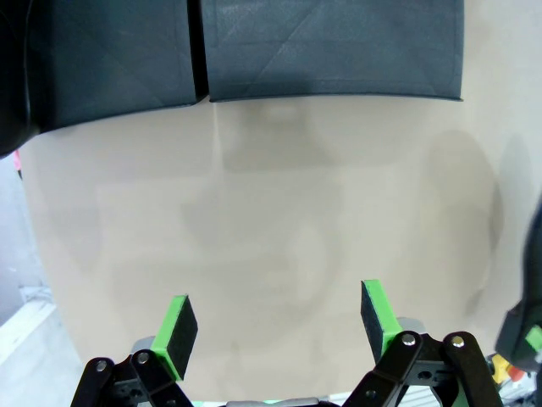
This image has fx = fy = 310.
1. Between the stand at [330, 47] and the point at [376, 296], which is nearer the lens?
The point at [376, 296].
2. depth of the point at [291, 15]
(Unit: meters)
About 0.193 m.
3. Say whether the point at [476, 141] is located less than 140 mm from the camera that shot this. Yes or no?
No.
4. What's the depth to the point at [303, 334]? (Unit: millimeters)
About 348 mm.
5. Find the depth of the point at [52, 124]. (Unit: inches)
About 8.7 in.
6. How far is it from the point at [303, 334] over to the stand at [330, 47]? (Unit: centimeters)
About 30.7 cm.
